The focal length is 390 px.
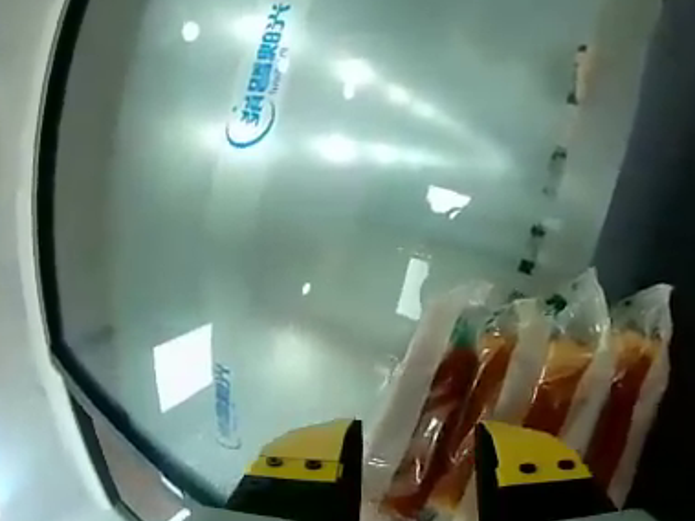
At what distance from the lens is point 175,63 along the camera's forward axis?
643 millimetres

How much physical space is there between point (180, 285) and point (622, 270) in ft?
2.399

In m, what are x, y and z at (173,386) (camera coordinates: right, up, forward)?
(-0.423, -0.299, 0.831)

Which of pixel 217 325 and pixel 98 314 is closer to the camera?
pixel 217 325

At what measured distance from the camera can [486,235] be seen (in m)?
0.462

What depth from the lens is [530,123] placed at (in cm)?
41.0

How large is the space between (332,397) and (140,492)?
1.326m

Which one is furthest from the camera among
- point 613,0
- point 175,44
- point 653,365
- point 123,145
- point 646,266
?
point 123,145

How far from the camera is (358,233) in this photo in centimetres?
53.6

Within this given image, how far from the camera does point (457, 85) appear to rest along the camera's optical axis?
17.22 inches

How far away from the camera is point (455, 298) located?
0.589ft

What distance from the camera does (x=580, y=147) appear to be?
0.389 meters

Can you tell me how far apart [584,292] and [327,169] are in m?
0.431

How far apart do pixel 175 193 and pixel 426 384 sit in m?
0.662

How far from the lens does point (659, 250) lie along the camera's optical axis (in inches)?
7.78

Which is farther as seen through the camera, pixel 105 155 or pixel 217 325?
pixel 105 155

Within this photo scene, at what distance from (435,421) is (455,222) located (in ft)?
1.135

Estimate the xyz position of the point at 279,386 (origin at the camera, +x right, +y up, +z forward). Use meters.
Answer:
(-0.125, -0.223, 0.664)

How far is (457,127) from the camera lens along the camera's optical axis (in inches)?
17.68

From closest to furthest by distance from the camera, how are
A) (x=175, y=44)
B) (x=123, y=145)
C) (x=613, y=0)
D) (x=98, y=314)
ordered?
1. (x=613, y=0)
2. (x=175, y=44)
3. (x=123, y=145)
4. (x=98, y=314)

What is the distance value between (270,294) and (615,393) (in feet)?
1.794

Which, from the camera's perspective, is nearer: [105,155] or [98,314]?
[105,155]

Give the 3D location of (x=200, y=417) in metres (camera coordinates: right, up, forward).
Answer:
(-0.350, -0.362, 0.809)
